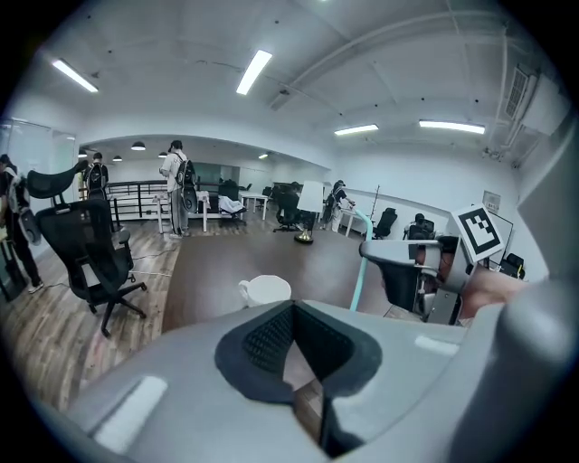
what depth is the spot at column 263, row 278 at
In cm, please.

32.8 centimetres.

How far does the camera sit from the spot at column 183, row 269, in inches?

16.2 inches.

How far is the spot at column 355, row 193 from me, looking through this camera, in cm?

413.9 centimetres.

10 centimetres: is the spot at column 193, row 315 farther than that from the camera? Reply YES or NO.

YES.

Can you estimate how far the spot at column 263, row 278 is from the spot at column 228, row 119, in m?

4.140 metres.

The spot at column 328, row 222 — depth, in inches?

144.1 inches.

